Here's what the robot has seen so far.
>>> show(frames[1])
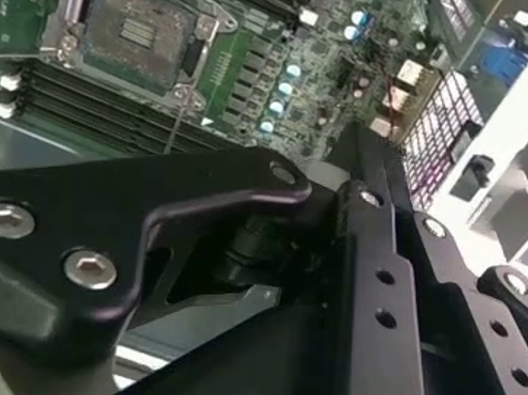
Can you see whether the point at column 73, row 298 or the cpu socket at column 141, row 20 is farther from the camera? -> cpu socket at column 141, row 20
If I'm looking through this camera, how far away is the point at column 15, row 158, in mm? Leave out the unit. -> 381
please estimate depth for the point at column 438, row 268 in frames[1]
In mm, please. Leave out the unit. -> 109
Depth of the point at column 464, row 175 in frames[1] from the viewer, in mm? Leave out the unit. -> 204
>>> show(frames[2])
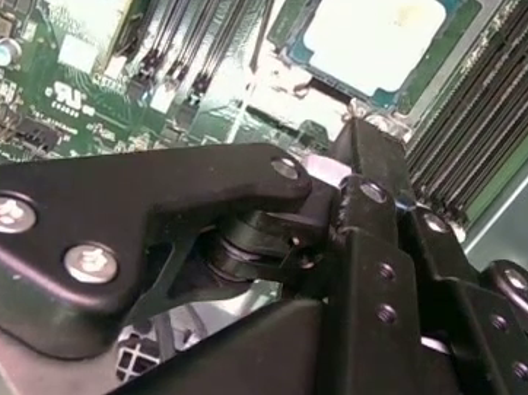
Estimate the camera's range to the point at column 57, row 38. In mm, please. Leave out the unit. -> 235
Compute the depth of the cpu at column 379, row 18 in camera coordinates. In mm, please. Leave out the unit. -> 211
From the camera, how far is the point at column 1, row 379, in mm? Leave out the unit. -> 69
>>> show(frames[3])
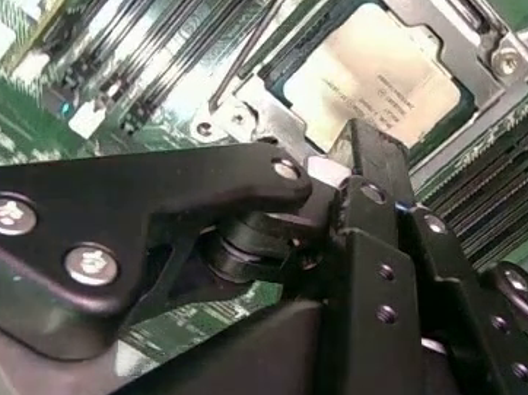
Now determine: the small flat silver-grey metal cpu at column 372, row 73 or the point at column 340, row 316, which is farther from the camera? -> small flat silver-grey metal cpu at column 372, row 73
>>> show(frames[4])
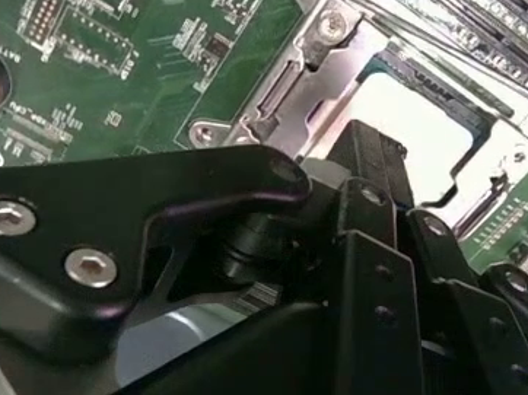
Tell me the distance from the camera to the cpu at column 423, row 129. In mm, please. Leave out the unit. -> 168
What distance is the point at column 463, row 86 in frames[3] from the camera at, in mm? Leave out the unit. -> 171
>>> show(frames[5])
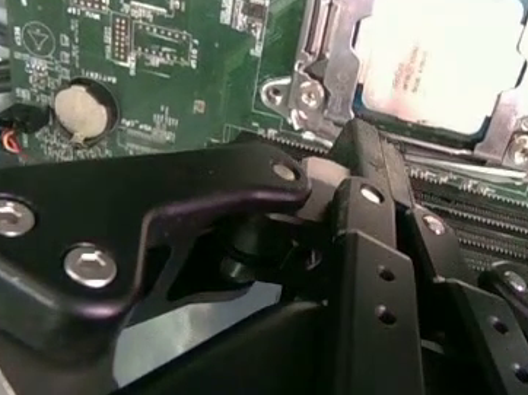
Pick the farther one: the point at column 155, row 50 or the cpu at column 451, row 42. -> point at column 155, row 50
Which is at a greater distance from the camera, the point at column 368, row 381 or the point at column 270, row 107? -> point at column 270, row 107
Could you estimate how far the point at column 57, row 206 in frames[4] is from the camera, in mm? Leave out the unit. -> 81
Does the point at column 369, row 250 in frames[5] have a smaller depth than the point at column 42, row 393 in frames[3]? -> nope
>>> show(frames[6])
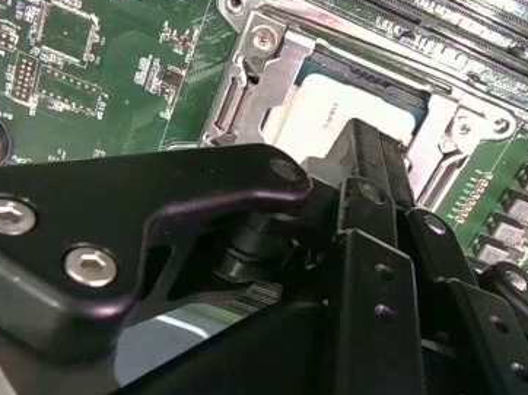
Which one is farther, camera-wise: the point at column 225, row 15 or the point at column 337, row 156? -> point at column 225, row 15
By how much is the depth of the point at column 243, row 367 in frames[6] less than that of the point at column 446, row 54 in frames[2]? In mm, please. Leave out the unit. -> 148
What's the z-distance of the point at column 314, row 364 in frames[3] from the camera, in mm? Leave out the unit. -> 78
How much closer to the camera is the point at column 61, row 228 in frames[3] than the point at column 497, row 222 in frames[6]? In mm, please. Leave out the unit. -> 122
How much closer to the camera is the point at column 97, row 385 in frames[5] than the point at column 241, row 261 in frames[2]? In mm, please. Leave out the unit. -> 39
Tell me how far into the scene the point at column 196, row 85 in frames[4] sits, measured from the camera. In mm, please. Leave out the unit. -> 175
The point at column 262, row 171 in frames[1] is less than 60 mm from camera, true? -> nope
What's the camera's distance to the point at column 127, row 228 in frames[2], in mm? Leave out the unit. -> 82
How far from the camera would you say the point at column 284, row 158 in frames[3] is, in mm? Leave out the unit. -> 122
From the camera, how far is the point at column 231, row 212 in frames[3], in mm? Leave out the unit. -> 104
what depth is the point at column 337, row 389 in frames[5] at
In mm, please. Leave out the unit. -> 67
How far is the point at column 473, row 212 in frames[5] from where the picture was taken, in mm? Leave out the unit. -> 195
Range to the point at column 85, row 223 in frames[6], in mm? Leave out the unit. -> 80
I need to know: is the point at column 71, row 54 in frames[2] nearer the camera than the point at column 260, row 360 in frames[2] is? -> nope
